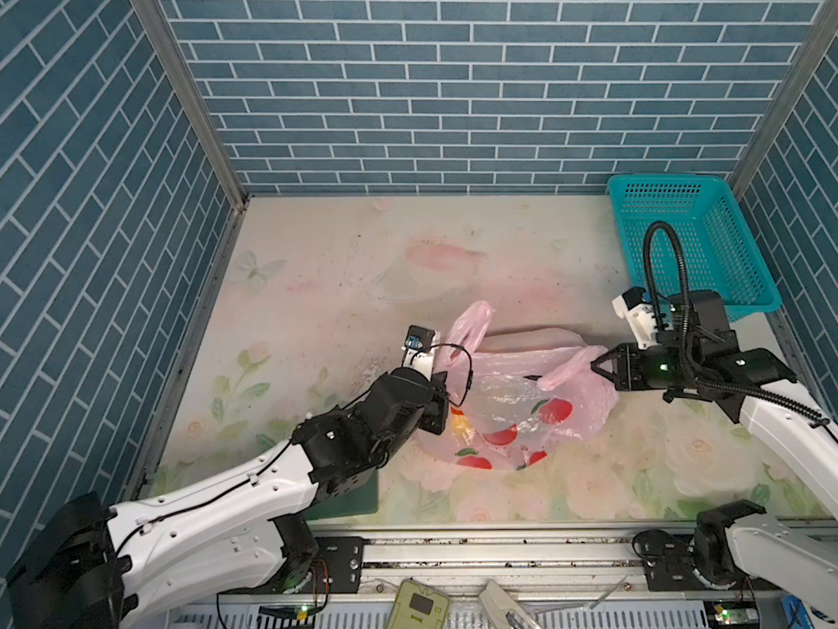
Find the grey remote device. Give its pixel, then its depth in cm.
(494, 596), 70.7 cm
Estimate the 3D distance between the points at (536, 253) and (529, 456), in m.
0.446
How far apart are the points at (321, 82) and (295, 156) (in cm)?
21.9
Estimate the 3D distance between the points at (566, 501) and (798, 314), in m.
0.619
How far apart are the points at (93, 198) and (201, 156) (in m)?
0.366
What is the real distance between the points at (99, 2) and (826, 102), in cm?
125.5
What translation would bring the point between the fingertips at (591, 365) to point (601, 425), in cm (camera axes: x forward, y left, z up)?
-2.9, -0.9, -8.5
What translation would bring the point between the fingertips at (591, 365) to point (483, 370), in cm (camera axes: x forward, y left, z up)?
-0.7, 17.1, -0.7
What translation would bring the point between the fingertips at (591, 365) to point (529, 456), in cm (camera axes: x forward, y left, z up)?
2.7, 9.4, -15.4
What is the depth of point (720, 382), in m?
0.587
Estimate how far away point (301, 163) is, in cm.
120.8
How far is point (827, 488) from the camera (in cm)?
48.0
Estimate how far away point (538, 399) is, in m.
0.774
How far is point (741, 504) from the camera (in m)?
0.691
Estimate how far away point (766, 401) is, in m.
0.531
